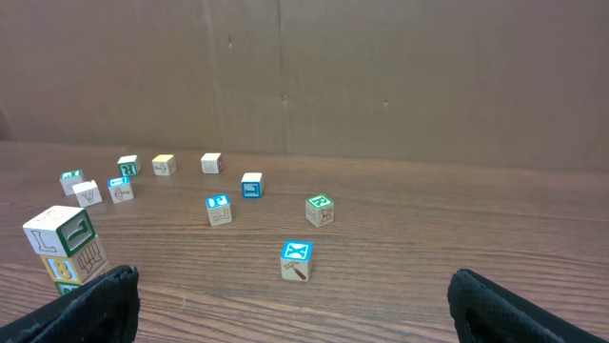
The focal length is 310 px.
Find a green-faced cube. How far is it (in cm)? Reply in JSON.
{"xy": [318, 204], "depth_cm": 41.8}
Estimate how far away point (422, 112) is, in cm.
56.2
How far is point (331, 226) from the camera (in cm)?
42.3
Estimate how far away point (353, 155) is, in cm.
62.6
